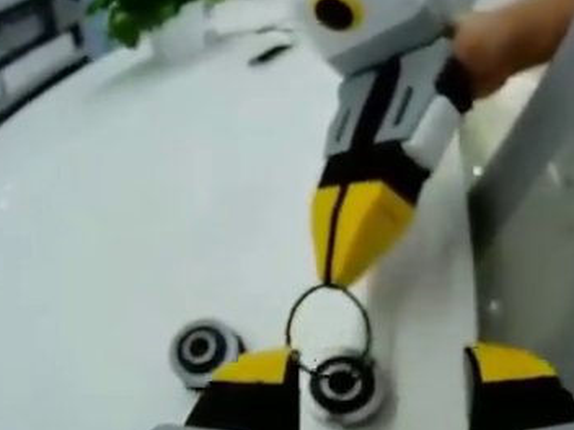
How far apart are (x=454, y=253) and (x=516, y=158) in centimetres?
9.2

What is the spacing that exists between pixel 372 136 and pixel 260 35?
0.77m

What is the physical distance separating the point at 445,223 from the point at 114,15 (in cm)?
78.6

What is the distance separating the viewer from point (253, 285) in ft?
0.75

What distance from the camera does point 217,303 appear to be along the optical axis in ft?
0.73

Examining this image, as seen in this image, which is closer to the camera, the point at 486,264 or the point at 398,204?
the point at 398,204

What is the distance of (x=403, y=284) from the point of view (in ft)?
0.68

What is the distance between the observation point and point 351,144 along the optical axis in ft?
0.58

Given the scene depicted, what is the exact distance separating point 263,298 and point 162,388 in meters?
0.09

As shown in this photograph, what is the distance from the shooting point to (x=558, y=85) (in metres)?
0.17

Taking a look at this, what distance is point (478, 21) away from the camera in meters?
0.19

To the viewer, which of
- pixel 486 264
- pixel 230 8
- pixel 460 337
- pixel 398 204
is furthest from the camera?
pixel 230 8

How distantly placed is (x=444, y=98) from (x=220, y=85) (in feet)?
1.52

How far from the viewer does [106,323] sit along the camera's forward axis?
0.725 ft

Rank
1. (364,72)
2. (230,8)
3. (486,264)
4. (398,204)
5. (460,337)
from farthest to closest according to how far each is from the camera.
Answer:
(230,8) → (486,264) → (364,72) → (460,337) → (398,204)

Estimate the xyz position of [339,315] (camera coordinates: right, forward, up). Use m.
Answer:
(0.029, 0.199, -0.060)

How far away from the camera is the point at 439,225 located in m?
0.23

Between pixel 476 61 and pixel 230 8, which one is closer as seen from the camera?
pixel 476 61

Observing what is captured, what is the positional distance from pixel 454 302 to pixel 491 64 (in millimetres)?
160

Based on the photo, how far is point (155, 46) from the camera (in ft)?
2.34

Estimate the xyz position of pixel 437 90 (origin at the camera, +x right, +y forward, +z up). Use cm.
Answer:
(6.7, 13.9, 5.7)

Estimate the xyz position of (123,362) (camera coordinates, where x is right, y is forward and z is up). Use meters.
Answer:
(-0.112, 0.196, -0.095)

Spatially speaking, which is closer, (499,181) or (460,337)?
(460,337)
